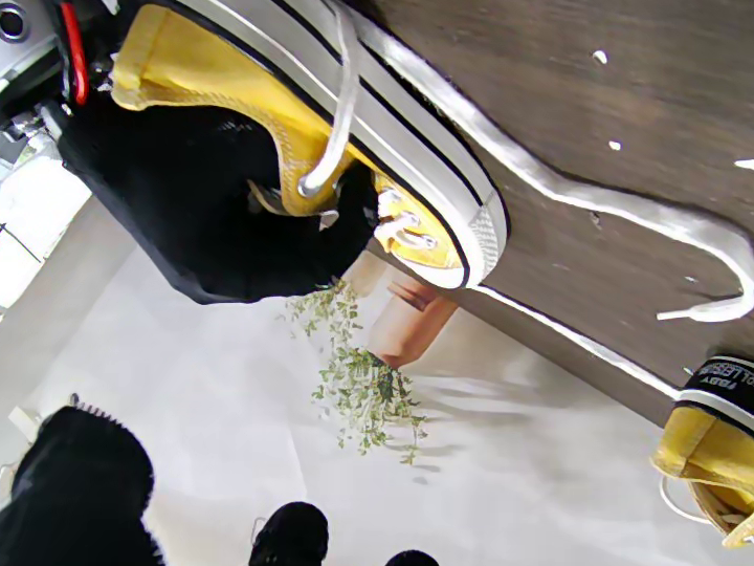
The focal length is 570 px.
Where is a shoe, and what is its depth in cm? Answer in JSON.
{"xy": [244, 45], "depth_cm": 19.7}
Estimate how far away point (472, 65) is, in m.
0.205
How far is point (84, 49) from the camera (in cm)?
20.8
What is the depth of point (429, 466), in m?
0.606
